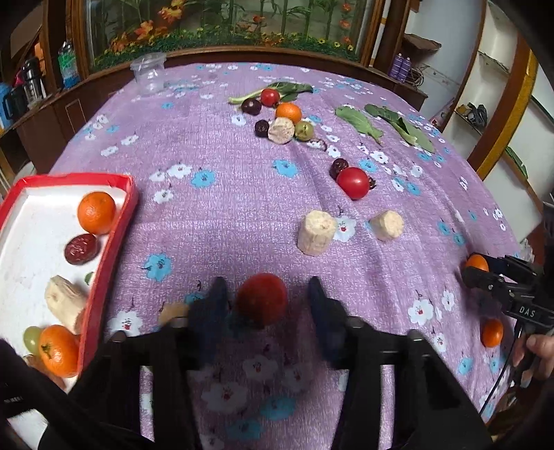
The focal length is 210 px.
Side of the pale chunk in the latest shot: left.
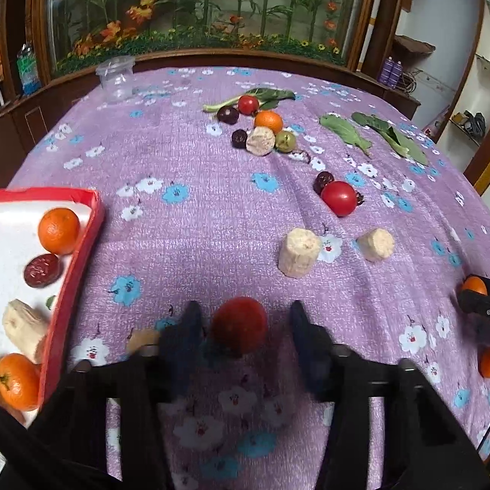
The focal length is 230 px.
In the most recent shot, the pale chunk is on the left.
